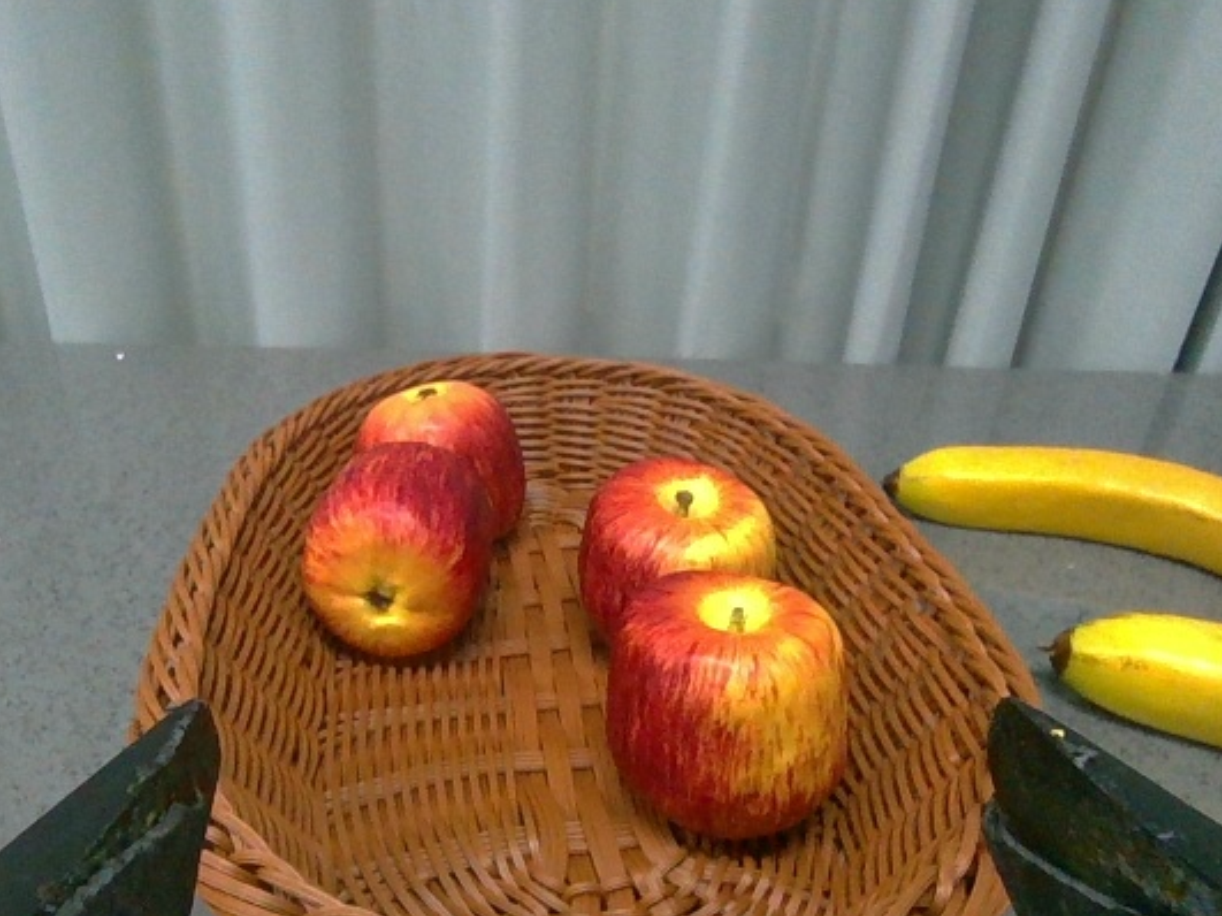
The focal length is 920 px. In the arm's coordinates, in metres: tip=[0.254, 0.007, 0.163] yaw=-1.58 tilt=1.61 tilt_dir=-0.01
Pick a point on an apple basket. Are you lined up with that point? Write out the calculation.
Apple basket: at (461, 762)
Where the gripper would land if it went straight down: below the image
Offset right in the image ≈ -0.020 m
Offset up in the image ≈ 0.140 m
Image right, in the arm's axes = (cos(yaw), sin(yaw)) = (cos(-1.58), sin(-1.58)) = (-0.009, -1.000)
Image up, in the arm's axes = (-sin(yaw), cos(yaw)) = (1.000, -0.009)
Move = offset right · image right + offset up · image up = -0.020 · (-0.009, -1.000) + 0.140 · (1.000, -0.009) = (0.140, 0.019) m
New position = tip + move = (0.254, 0.007) + (0.140, 0.019) = (0.394, 0.026) m
Distance to move = √(0.140² + 0.019²) = 0.141 m
Lined up (within 0.02 m)? 0.141 ≥ 0.02, so no
